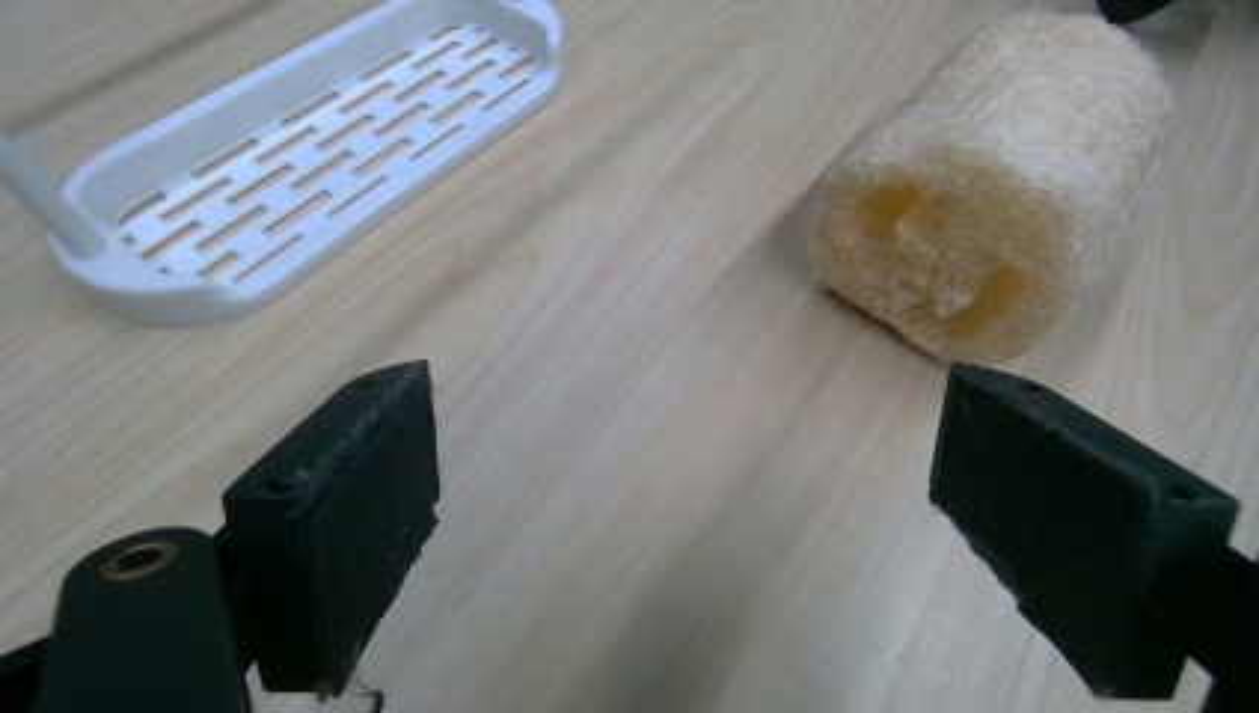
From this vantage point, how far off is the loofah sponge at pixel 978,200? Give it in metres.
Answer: roughly 0.131 meters
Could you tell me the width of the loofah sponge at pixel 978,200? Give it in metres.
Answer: roughly 0.059 meters
